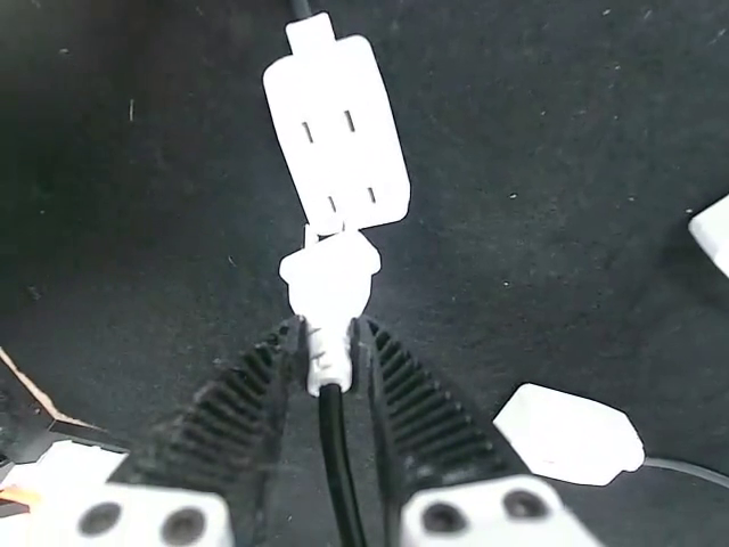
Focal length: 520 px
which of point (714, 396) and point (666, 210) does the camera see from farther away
point (714, 396)
